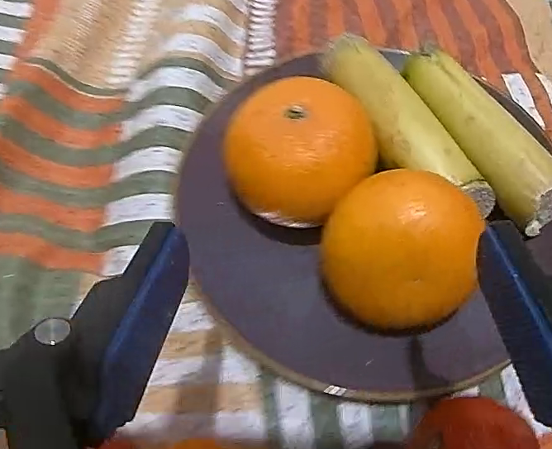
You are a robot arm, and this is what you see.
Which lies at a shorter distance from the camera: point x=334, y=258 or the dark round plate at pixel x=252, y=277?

point x=334, y=258

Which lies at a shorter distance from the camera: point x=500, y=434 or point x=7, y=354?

point x=7, y=354

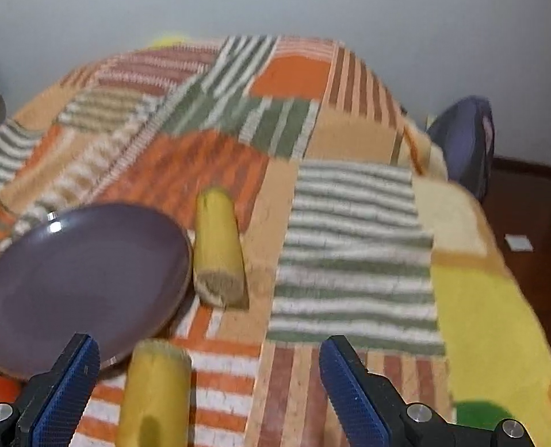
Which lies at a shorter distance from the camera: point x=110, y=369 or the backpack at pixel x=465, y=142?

point x=110, y=369

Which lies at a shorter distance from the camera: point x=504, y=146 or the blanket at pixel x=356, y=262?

the blanket at pixel x=356, y=262

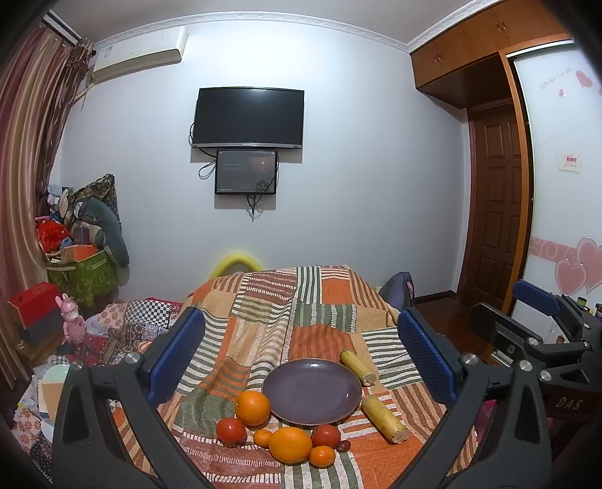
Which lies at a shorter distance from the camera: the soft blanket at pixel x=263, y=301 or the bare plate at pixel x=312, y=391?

the bare plate

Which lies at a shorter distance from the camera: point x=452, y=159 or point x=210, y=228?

point x=210, y=228

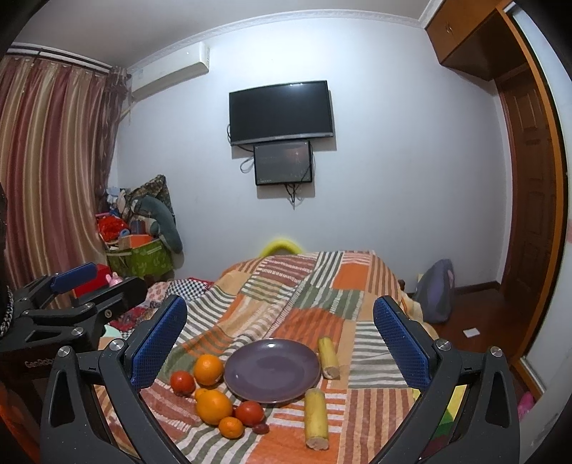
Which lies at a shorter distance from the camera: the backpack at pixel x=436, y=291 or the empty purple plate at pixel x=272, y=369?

the empty purple plate

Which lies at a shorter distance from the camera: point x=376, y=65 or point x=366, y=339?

point x=366, y=339

